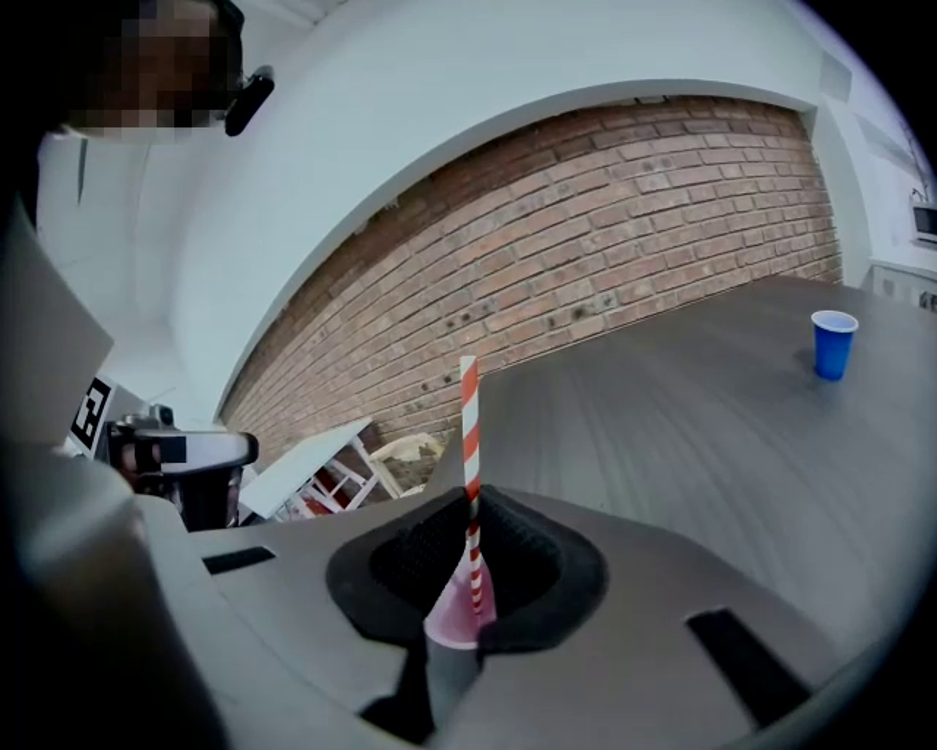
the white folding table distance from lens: 79.8 centimetres
